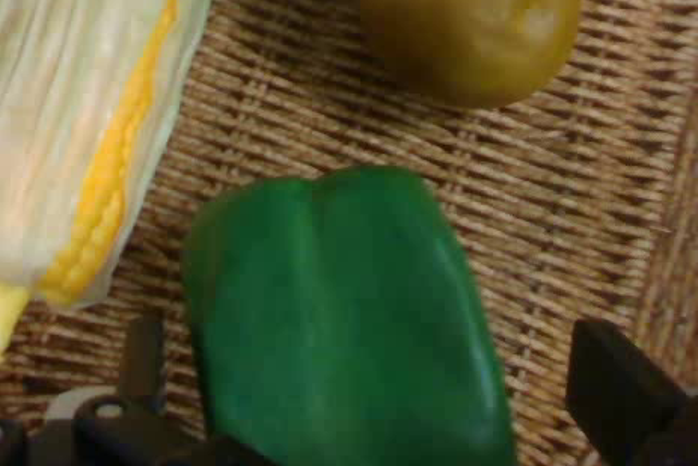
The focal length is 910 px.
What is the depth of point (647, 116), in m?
0.250
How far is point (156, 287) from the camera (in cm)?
24.4
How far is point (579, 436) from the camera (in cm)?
23.5
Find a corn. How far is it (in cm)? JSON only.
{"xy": [42, 144], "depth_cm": 20.8}
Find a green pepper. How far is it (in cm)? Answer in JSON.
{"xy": [347, 358], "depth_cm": 18.3}
